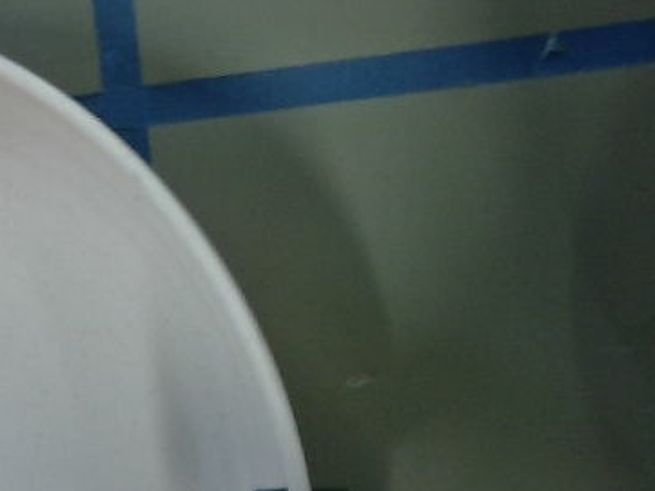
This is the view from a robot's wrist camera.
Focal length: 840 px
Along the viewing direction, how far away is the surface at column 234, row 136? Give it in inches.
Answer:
8.4 inches
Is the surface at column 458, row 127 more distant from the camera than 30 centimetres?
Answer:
No
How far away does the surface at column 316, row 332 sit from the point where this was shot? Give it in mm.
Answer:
217 millimetres
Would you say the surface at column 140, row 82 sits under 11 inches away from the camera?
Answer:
Yes
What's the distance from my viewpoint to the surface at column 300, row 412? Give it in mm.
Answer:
220 millimetres
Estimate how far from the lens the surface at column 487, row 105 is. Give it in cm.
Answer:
21.2 centimetres
